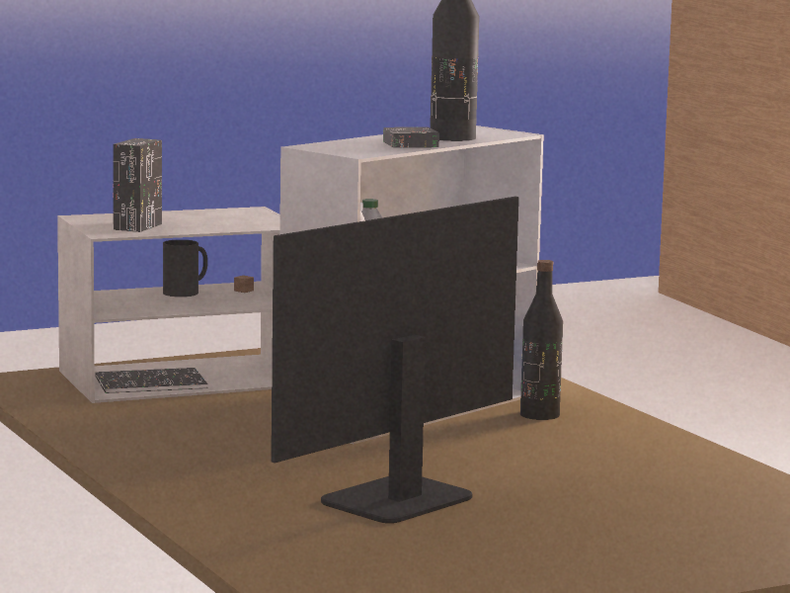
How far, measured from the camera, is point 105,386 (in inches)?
169.37

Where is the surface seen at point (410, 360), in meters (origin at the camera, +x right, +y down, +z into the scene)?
(0.025, 0.104, 3.581)

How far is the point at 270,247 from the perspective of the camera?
4538mm

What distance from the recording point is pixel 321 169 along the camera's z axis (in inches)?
155.43

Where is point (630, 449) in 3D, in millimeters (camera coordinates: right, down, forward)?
(429, 278, 3996)

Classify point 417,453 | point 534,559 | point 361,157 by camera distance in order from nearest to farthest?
point 534,559 → point 417,453 → point 361,157

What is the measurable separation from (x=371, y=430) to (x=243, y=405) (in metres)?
0.710

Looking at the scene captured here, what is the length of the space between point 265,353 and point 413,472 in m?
1.039

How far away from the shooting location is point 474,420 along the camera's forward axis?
13.679 feet

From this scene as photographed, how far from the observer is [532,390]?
4176 mm

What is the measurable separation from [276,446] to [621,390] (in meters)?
4.627

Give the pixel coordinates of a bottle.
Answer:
[542,351]

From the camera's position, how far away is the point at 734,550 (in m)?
3.439

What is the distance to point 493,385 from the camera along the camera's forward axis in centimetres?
379.4

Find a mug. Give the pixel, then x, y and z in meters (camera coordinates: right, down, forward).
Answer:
(182, 267), at (-0.429, -0.059, 4.419)

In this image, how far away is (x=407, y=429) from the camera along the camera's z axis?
360.2 cm

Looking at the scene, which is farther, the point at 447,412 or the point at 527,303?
the point at 527,303

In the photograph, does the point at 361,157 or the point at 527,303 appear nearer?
the point at 361,157

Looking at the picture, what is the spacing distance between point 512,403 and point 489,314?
576mm
